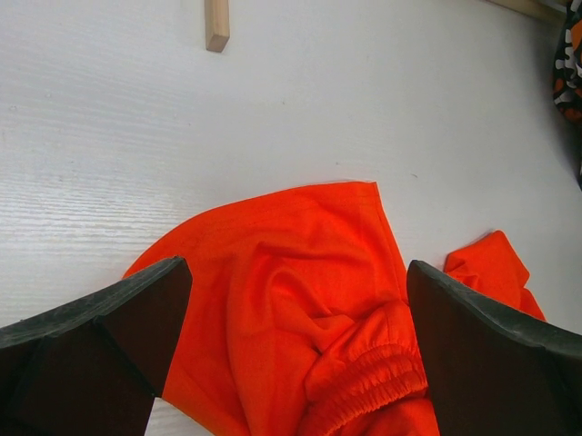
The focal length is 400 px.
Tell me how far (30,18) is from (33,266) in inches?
6.19

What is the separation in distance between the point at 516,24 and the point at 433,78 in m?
0.195

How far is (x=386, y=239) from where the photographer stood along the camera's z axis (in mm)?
354

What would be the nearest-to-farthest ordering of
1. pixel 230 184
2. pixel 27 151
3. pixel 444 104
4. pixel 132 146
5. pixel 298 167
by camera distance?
pixel 27 151, pixel 132 146, pixel 230 184, pixel 298 167, pixel 444 104

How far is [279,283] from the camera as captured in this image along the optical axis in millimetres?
299

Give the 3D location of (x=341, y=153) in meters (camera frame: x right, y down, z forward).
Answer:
(0.045, -0.057, 0.351)

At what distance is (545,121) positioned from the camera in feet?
1.662

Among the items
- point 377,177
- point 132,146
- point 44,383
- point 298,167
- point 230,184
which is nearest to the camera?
point 44,383

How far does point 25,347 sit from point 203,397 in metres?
0.217

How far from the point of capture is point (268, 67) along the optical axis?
33.0cm

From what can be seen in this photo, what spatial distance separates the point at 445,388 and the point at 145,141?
0.248 m

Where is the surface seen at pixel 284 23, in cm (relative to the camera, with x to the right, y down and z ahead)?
(-0.6, -16.9, 34.2)

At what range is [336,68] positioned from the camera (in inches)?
14.21

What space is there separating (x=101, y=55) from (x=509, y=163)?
1.430ft

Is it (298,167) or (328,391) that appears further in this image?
(298,167)

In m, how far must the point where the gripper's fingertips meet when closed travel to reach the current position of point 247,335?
0.139

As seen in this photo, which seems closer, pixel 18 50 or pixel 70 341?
pixel 70 341

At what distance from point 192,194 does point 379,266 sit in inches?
6.78

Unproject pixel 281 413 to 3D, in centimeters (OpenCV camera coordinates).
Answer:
(-0.7, 14.1, 28.2)

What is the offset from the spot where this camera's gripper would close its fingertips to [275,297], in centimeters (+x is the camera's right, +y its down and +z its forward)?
(-1.4, 4.0, 14.2)

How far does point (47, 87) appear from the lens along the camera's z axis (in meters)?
0.257

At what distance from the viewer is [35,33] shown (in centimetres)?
25.8

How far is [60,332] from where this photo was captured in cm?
7.9

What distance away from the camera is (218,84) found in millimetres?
308

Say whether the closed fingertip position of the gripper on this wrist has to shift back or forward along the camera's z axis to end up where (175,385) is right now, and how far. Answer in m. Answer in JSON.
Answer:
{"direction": "forward", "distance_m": 0.107}

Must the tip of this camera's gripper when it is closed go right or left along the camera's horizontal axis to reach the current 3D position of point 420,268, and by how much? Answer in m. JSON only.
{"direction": "right", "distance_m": 0.041}
